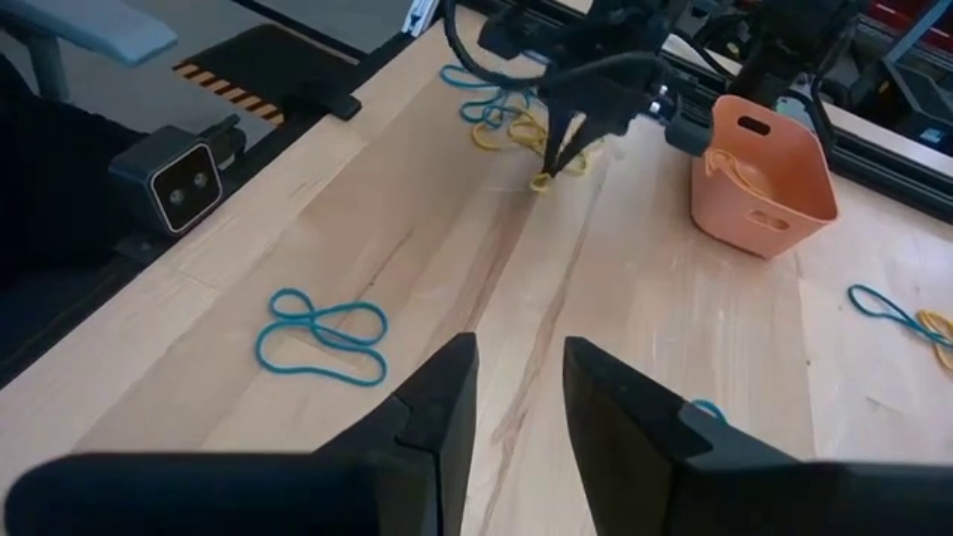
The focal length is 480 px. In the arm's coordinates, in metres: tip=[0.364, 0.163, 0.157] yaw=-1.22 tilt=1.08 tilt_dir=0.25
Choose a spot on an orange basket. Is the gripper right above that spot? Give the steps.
Orange basket: at (755, 206)
Where the gripper would land: (434, 529)
Offset right in the picture: about 0.230 m
Offset up in the picture: about 0.228 m
Picture right, in the arm's axes = (cos(yaw), sin(yaw)) = (cos(-1.22), sin(-1.22)) = (0.344, -0.939)
Picture up, in the arm's axes = (-sin(yaw), cos(yaw)) = (0.939, 0.344)
Move = offset right * picture right + offset up * picture up = 0.230 * (0.344, -0.939) + 0.228 * (0.939, 0.344) = (0.293, -0.138) m
Goal = tip + move = (0.364, 0.163) + (0.293, -0.138) = (0.657, 0.025) m
Distance to move = sqrt(0.293^2 + (-0.138)^2) = 0.324 m
Lined up (within 0.02 m)? 0.324 >= 0.02, so no
